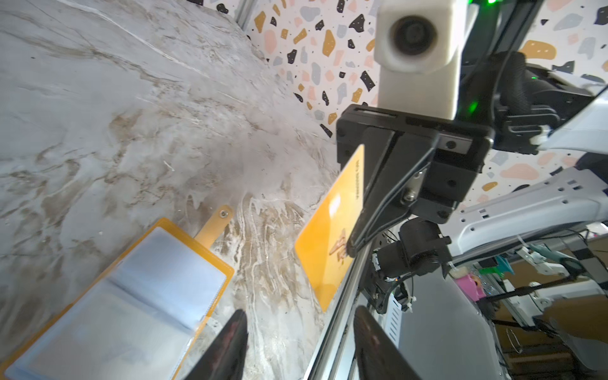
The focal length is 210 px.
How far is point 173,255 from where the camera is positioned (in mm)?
233

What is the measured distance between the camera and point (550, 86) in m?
0.194

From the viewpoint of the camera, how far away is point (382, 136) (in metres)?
0.145

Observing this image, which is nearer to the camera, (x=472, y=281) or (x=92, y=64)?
(x=92, y=64)

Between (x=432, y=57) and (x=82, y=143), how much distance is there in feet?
1.102

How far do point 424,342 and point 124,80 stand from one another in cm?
69.7

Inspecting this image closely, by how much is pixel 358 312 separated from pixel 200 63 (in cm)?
52.9

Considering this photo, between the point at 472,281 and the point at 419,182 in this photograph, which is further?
the point at 472,281

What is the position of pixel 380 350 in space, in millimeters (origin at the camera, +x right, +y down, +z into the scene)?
(26, 45, 68)

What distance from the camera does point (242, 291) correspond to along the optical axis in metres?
0.269

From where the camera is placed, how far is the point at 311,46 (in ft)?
2.196

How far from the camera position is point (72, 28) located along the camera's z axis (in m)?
0.305

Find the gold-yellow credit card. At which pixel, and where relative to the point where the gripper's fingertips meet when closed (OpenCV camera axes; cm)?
(332, 230), offset (1.6, -3.8, 0.5)

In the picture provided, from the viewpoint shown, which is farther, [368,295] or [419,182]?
[368,295]

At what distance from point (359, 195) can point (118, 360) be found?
221mm

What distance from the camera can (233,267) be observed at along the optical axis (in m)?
0.276

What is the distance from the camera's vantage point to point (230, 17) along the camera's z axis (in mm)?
656

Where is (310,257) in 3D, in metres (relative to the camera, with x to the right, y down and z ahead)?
(0.004, 0.023, 0.091)
